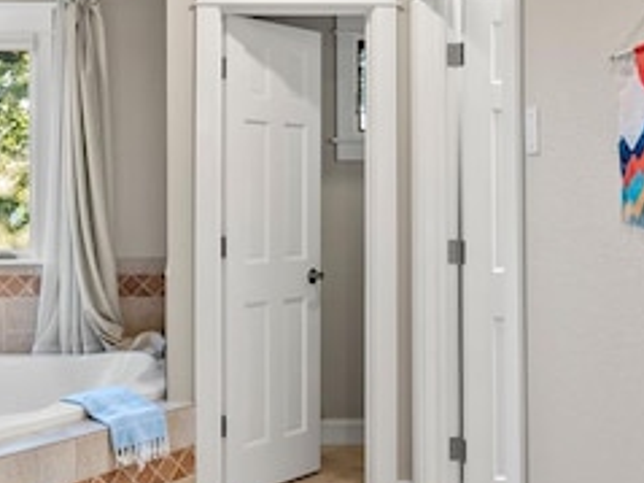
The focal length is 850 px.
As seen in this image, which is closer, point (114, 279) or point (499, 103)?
point (499, 103)

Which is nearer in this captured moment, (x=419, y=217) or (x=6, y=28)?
(x=419, y=217)

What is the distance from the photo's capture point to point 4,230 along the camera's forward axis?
13.5 feet

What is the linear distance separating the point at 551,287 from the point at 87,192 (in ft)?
7.87

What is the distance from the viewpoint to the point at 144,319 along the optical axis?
4.18m

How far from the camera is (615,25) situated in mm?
1949

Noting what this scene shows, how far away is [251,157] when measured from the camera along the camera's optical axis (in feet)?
11.4

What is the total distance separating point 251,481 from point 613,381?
6.20ft

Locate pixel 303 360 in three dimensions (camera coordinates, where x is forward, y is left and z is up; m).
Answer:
(3.80, 0.11, -0.51)

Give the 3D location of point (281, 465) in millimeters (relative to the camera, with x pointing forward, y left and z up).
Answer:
(3686, 194, -936)

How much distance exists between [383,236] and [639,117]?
62.4 inches

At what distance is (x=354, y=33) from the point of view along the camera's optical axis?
429 centimetres

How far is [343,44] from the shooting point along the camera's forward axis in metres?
4.31

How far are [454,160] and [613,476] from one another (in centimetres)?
145

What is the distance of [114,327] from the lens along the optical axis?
399 cm

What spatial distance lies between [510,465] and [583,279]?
63 cm

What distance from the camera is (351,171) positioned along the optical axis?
4.33 m

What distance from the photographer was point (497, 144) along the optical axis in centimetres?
329

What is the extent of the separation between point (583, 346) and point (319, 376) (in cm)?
196

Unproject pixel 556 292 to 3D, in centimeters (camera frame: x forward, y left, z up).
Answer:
(225, -54, -12)
